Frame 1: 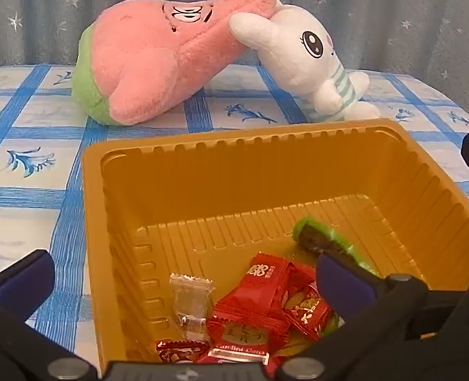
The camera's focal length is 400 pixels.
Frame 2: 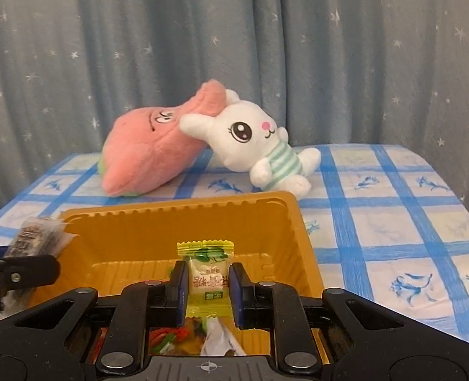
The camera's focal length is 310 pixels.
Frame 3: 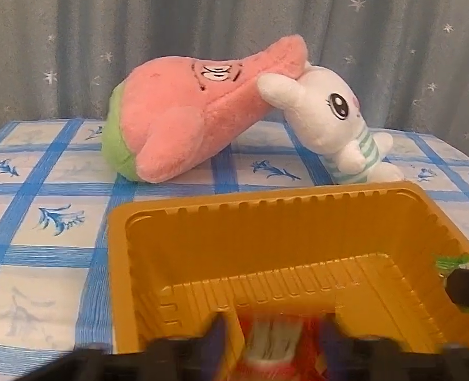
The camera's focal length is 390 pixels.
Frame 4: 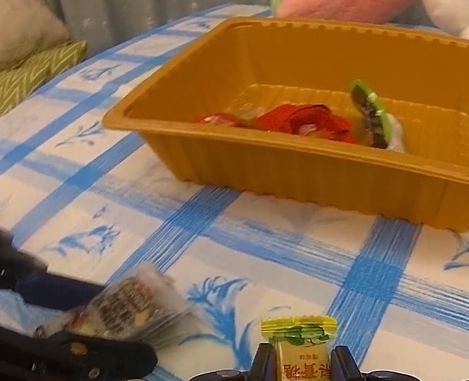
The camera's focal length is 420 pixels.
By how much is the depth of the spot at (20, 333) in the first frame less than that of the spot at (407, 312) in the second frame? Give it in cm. 19.2
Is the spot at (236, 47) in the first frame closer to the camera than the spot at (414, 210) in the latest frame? no
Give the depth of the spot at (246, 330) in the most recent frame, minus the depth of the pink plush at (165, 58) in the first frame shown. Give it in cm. -16.1
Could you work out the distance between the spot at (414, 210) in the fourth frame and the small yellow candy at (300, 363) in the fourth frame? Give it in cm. 14.5
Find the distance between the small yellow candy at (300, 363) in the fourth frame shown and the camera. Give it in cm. 12.9
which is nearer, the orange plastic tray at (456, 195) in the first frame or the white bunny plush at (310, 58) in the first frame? orange plastic tray
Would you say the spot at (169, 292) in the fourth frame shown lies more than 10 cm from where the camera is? yes
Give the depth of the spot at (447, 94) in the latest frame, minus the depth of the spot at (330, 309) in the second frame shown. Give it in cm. 25.8
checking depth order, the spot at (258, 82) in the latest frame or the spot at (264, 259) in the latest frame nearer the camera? spot at (264, 259) in the latest frame
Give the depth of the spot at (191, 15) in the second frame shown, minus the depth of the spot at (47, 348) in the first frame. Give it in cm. 56.3
